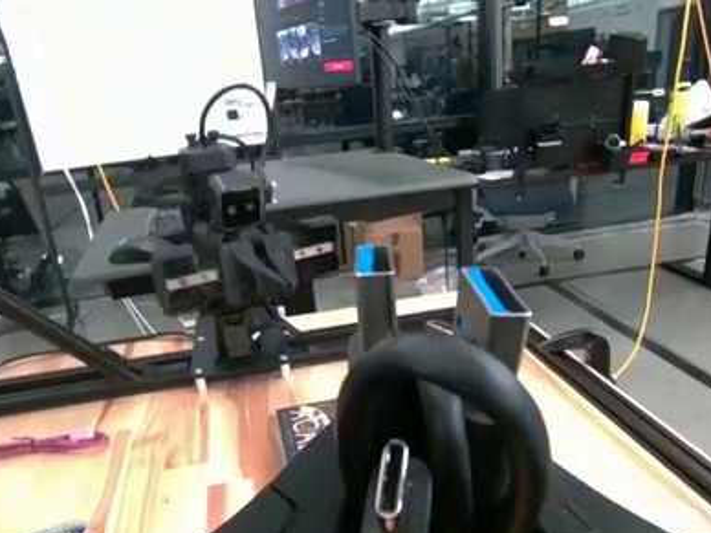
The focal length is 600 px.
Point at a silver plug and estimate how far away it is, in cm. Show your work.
Location: (389, 484)
Endpoints: (384, 529), (397, 440)
Span in pixels = sqrt((397 - 384)^2 + (529 - 440)^2) = 90 px
Real span: about 1.1 cm
Depth = focal length * real span / span in pixels = 600 * 1.1 / 90 = 7.3 cm
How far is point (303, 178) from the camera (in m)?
1.300
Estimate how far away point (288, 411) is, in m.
0.659
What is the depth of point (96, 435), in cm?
64.5
